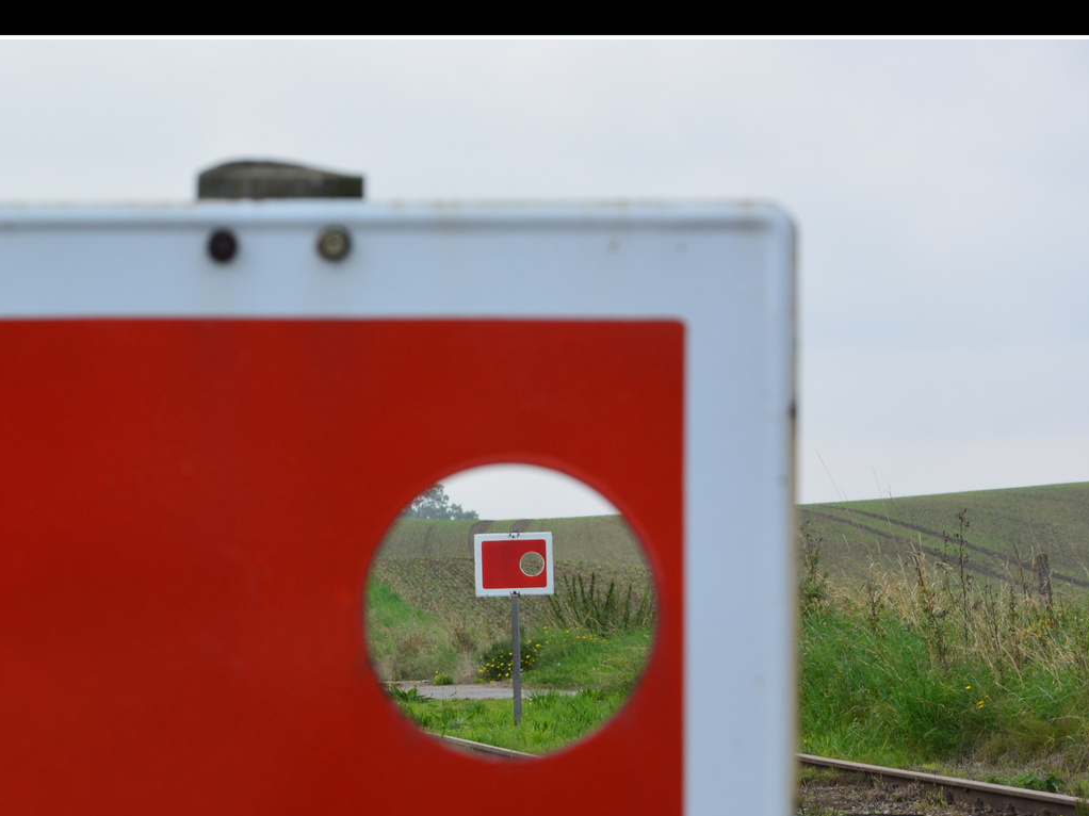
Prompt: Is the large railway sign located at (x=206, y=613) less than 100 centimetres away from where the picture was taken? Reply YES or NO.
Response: YES

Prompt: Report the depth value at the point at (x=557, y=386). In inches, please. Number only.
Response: 29.2

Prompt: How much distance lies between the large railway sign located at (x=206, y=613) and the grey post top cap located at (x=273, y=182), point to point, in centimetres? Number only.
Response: 21.1

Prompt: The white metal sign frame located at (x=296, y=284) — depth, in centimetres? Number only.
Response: 75.1

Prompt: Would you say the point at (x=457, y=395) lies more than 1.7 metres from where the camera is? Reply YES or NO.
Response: NO

